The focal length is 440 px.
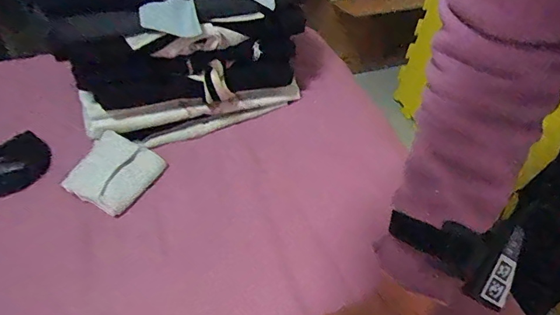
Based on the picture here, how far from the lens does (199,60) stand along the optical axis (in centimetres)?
52.5

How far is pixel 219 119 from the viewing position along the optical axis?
592 mm

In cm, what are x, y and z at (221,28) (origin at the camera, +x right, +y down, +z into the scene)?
(-6.4, -14.6, 50.6)

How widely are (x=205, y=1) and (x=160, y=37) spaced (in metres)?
0.06

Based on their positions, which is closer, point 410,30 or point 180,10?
point 180,10

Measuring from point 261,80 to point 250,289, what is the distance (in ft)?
1.03

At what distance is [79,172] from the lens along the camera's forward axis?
0.52m

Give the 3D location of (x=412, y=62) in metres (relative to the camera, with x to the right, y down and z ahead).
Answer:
(0.397, -0.283, 1.267)

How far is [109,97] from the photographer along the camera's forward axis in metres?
0.52

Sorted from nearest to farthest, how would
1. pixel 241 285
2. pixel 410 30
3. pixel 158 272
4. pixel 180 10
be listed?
pixel 180 10, pixel 158 272, pixel 241 285, pixel 410 30

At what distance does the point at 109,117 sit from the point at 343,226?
0.38 meters

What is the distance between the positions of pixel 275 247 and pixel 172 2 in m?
0.37

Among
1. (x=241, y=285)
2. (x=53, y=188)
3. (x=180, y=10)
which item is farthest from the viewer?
(x=241, y=285)

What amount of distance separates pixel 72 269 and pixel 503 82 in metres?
0.52

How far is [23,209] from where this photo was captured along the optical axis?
541 millimetres

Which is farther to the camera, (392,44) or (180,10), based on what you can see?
(392,44)

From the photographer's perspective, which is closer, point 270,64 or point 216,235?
point 270,64

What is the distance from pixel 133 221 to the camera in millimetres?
569

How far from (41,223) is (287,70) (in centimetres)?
34.8

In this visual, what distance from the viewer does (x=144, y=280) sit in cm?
59.7

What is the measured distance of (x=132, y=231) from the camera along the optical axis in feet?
1.88

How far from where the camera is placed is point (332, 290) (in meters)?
0.70

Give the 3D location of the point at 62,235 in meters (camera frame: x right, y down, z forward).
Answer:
(-0.253, 0.092, 0.545)
